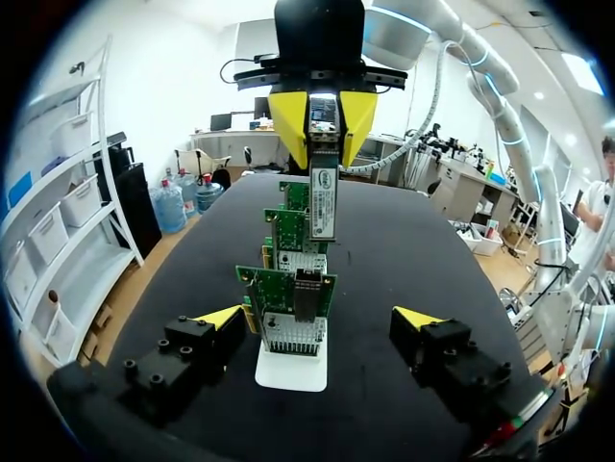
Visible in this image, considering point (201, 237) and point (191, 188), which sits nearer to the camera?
point (201, 237)

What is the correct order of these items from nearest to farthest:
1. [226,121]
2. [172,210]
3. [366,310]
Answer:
[366,310], [172,210], [226,121]

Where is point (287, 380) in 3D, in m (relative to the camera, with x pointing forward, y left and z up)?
(0.180, 0.032, -0.161)

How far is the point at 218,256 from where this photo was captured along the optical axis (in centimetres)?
33.7

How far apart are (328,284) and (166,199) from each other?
6.011 ft

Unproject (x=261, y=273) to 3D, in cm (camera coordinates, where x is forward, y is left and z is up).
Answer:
(12.6, 3.6, -2.5)

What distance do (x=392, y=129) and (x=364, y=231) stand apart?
276.0 centimetres

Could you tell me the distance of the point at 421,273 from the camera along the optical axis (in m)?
0.35

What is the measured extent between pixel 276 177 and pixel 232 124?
2562mm

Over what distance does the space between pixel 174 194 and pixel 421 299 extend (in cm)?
185.5

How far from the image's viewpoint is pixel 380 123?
8.197ft

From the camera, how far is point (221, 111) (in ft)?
8.23

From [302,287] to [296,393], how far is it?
155 mm

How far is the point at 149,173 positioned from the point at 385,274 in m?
2.35

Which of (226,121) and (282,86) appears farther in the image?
(226,121)

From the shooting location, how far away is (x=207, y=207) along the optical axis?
1.48m

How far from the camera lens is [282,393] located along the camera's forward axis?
0.17 metres

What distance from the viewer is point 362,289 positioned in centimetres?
30.9

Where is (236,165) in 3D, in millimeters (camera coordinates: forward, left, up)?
(2987, 1313, 1149)

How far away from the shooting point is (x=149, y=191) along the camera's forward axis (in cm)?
136.1

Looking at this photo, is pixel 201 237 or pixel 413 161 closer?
pixel 201 237

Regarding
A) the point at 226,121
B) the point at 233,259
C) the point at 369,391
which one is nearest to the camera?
the point at 369,391

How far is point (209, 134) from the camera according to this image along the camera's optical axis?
2.06 metres
